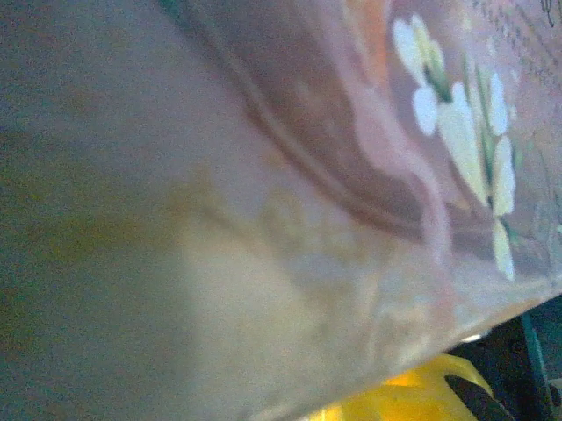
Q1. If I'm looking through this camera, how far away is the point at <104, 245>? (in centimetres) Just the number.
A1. 3.9

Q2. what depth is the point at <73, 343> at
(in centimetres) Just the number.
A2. 3.6

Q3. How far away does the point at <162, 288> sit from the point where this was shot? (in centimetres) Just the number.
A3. 4.2

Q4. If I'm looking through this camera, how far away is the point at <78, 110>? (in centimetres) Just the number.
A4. 4.0

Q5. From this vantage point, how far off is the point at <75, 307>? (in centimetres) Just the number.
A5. 3.7

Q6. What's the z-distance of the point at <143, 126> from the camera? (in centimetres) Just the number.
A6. 4.4

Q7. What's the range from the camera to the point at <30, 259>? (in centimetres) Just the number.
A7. 3.6

